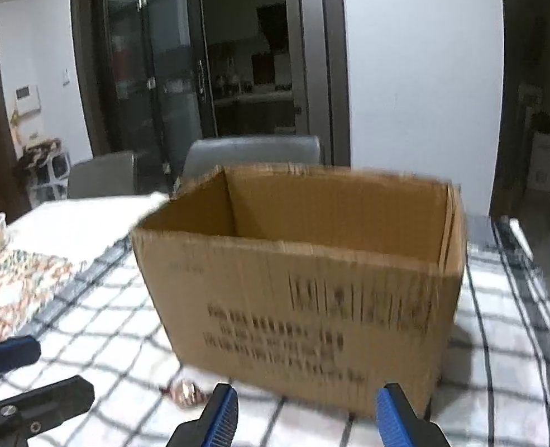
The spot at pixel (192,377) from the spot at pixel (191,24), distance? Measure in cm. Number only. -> 166.7
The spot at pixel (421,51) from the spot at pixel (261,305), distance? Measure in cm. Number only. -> 124.6
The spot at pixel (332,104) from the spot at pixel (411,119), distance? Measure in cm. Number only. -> 31.7
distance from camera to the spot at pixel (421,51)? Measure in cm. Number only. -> 108.9
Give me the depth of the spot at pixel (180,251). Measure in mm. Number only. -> 227
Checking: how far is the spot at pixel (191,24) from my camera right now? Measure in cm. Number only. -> 146.4
